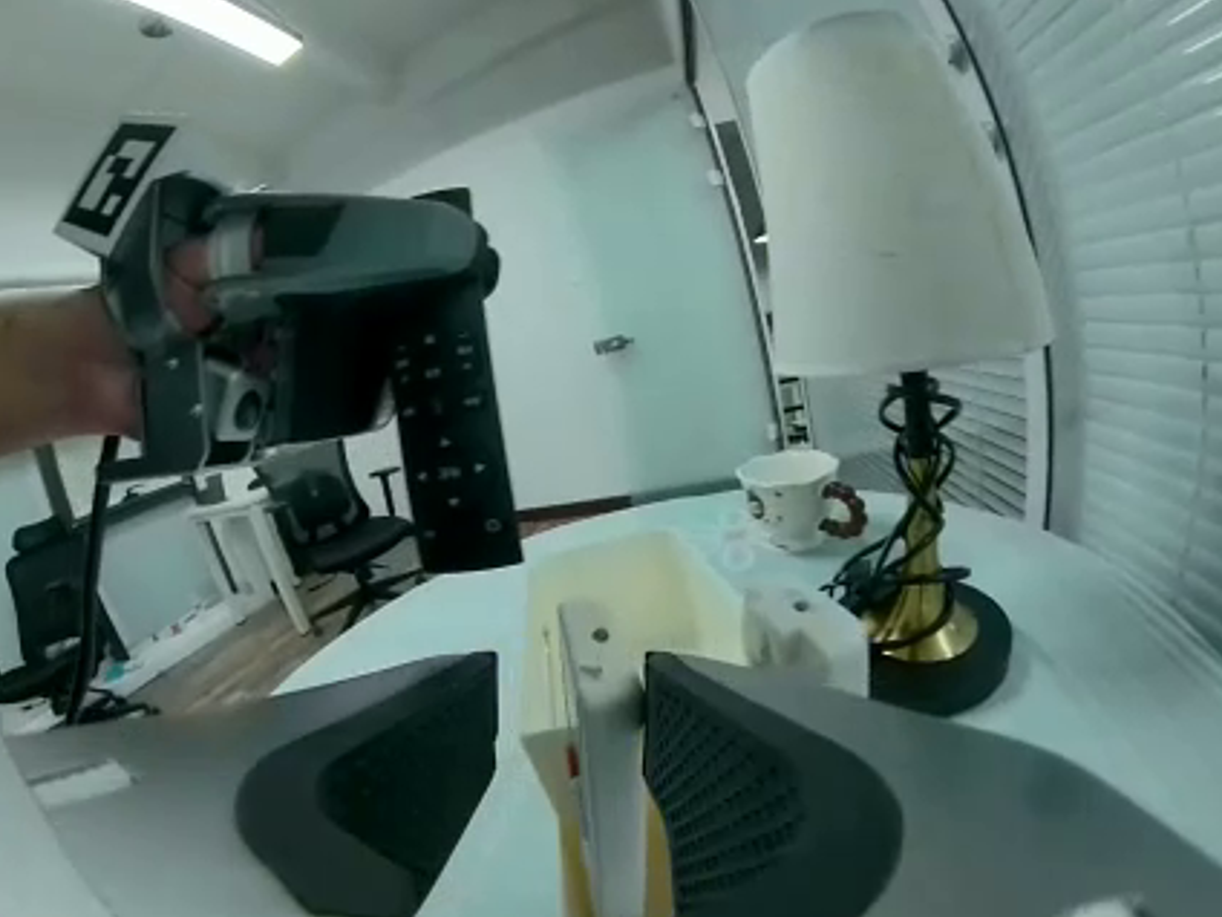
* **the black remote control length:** 10.3 centimeters.
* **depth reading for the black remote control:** 16.0 centimeters.
